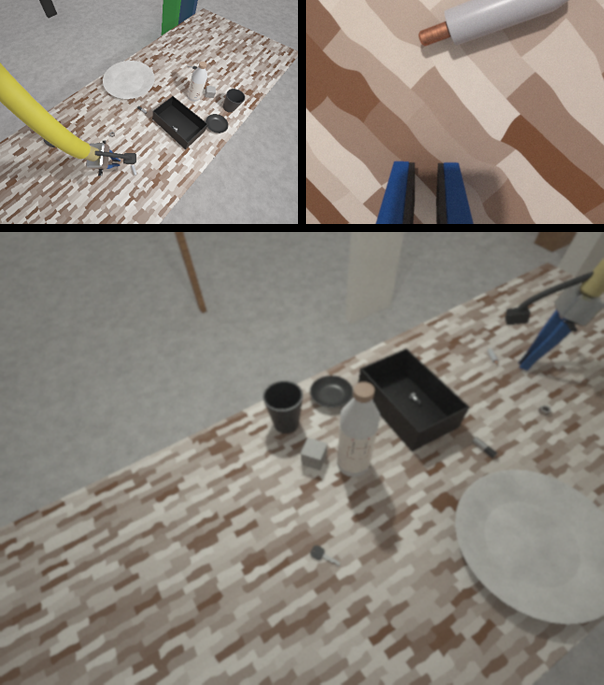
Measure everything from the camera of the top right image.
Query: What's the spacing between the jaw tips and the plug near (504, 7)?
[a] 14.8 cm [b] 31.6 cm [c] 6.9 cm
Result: [c]
